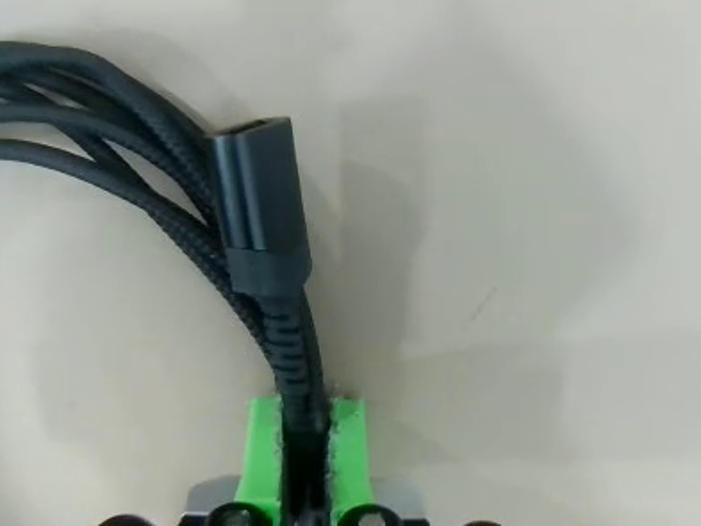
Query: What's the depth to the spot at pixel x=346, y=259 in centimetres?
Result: ~14.4cm
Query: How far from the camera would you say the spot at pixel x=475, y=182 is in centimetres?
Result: ~13.9cm
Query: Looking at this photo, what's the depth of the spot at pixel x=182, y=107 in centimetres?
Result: ~13.5cm
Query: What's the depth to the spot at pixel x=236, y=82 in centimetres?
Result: ~13.3cm
